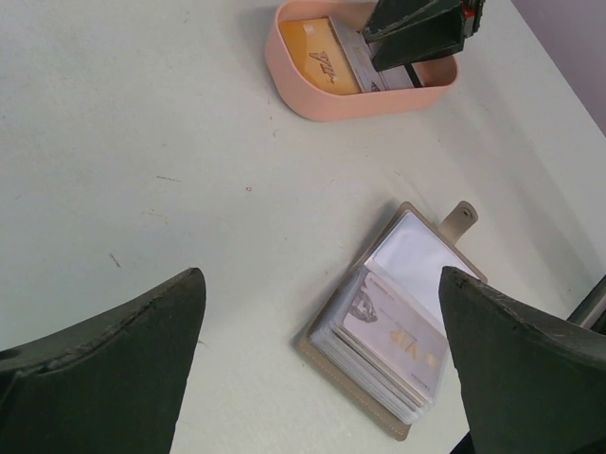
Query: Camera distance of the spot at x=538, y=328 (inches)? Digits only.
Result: 3.3
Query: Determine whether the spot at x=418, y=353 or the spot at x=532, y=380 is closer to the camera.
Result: spot at x=532, y=380
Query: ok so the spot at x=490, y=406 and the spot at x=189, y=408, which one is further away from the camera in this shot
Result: spot at x=189, y=408
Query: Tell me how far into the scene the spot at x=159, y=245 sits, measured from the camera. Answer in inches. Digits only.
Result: 10.8
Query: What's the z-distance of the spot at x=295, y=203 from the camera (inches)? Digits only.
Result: 12.7
